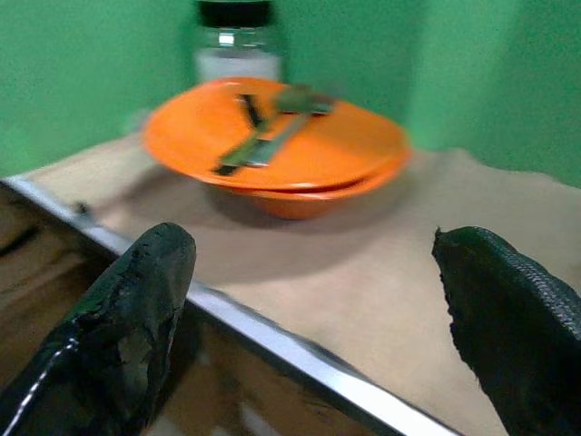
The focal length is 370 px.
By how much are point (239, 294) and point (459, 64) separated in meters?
0.326

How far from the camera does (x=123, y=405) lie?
6.4cm

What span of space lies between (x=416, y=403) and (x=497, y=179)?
29.4cm

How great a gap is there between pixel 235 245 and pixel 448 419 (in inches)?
7.22

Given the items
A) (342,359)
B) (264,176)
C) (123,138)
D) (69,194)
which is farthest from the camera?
(123,138)

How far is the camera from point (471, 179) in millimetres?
400

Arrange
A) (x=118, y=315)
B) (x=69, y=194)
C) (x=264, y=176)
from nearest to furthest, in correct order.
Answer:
(x=118, y=315), (x=264, y=176), (x=69, y=194)

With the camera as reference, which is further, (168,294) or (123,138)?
(123,138)

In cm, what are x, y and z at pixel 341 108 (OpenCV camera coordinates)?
(5.4, -11.2, 39.3)

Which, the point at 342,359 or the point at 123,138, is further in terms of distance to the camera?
the point at 123,138

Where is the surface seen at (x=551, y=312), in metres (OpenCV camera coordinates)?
(0.044, 0.017, 0.062)

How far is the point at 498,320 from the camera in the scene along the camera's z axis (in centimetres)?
7.3

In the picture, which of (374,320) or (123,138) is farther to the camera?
(123,138)

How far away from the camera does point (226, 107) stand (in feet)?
1.261

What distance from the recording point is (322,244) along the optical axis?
298 mm

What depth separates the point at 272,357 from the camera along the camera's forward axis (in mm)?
223

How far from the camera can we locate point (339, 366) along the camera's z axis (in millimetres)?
214

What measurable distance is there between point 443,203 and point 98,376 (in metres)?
0.354

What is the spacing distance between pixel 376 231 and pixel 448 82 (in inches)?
7.95

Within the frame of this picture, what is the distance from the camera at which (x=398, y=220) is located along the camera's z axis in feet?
1.081

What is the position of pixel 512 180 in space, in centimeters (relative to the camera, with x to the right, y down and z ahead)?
(24.1, -3.6, 39.9)

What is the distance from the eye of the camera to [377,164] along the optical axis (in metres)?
0.301
